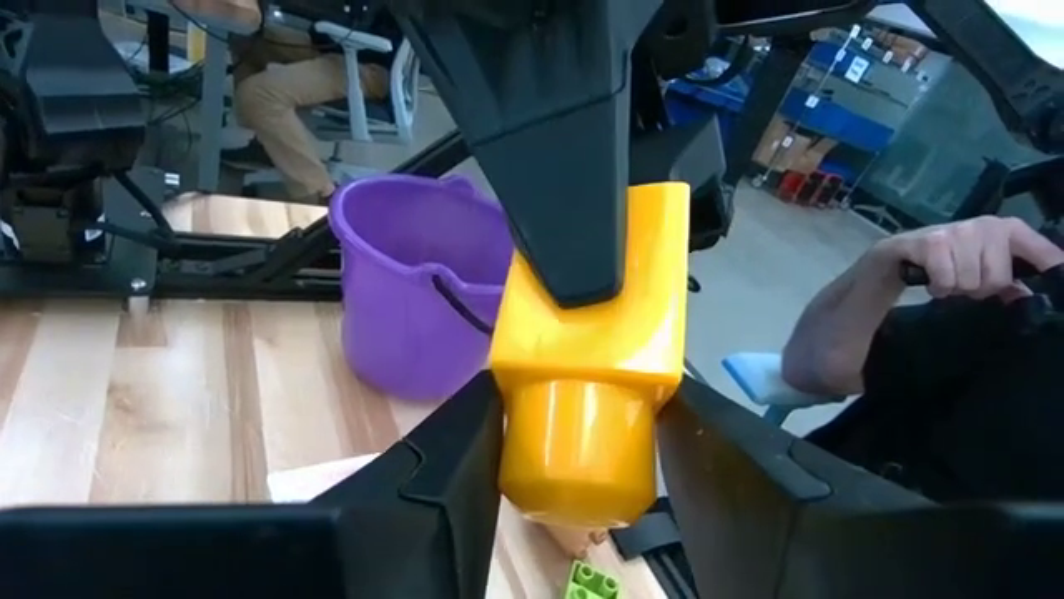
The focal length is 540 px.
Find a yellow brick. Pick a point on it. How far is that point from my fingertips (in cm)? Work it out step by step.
Where the fingertips would meet: at (585, 398), depth ≈ 11.0 cm
Yellow brick: at (592, 375), depth ≈ 9.2 cm
Ahead = object depth − fingertip depth = 9.2 − 11.0 = -1.8 cm
Right of the fingertips ≈ 0.0 cm
Down from the fingertips ≈ -0.7 cm
Straight-line distance = √(ahead² + right² + down²) = √((-1.8)² + 0.0² + (-0.7)²) = 1.9 cm
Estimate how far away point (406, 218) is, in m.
0.458
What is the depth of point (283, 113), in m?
2.096
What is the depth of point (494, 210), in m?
0.461
